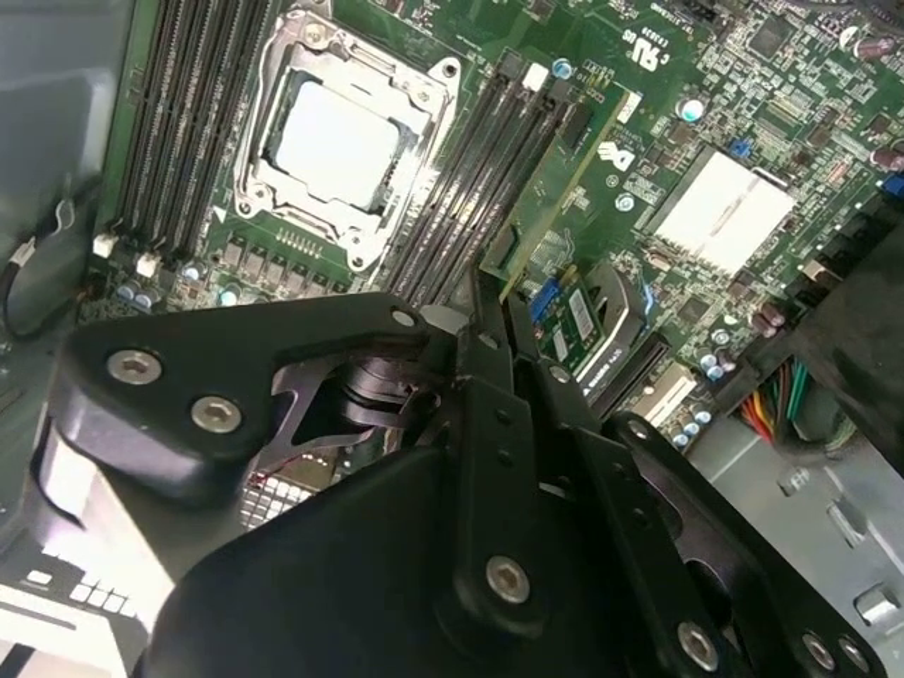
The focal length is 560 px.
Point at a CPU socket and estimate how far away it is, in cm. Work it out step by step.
Position in the image: (346, 123)
Edge pixels: (311, 231), (371, 46)
Apparent size = √((371 − 311)² + (231 − 46)²) = 194 px
Physical size ≈ 8.3 cm
Distance from the camera = focal length × physical size ÷ apparent size = 560 × 8.3 ÷ 194 = 24.0 cm
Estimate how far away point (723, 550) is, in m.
0.10
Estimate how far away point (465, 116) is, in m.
0.23
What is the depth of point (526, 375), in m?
0.13
